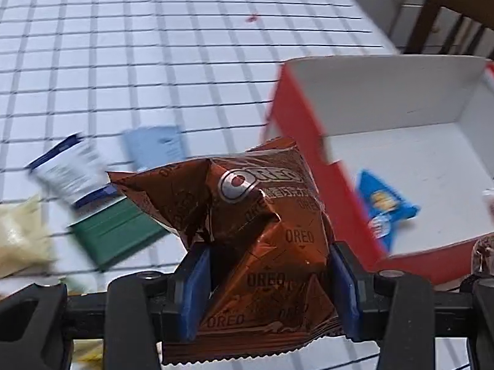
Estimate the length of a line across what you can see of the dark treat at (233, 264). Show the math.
Actual size ≈ 6.4 cm
Edges: (211, 156), (252, 355)
Apparent size = √((252 - 211)² + (355 - 156)²) = 203 px
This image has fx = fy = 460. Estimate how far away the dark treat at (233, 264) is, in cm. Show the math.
Distance = focal length · actual size / apparent size = 460 · 6.4 / 203 = 14.5 cm
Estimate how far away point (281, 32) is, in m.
0.66
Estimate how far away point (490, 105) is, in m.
0.52
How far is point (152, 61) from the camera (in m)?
0.56
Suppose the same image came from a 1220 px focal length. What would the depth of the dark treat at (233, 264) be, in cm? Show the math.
Distance = focal length · actual size / apparent size = 1220 · 6.4 / 203 = 38.5 cm
